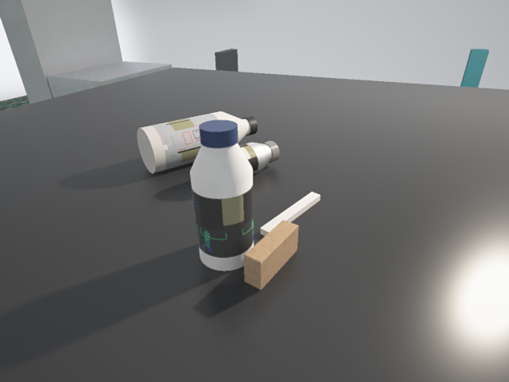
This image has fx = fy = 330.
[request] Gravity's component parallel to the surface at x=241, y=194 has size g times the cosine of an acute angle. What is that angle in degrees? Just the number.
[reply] 1
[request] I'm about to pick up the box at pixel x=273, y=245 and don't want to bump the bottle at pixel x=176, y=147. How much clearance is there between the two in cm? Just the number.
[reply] 20.7
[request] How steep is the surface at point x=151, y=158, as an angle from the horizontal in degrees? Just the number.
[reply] 89
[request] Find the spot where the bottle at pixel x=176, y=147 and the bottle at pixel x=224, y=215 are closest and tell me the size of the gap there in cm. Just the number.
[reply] 15.8
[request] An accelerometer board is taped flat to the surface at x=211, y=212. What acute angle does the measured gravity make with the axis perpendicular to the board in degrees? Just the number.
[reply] 90
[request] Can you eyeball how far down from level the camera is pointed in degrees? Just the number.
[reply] 29
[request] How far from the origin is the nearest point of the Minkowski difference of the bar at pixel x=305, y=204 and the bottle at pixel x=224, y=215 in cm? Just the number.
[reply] 1.8
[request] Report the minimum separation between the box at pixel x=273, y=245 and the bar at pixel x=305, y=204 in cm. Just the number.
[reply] 1.6
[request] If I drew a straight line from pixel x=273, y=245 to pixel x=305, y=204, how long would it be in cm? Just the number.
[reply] 11.3
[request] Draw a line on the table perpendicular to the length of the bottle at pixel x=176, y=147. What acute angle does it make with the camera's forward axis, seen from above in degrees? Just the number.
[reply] 37
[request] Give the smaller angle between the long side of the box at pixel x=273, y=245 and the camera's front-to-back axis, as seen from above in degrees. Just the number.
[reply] 36
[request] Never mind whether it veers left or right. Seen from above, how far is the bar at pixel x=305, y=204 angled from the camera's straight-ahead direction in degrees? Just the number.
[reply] 41
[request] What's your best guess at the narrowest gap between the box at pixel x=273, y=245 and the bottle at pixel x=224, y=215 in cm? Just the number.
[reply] 1.2
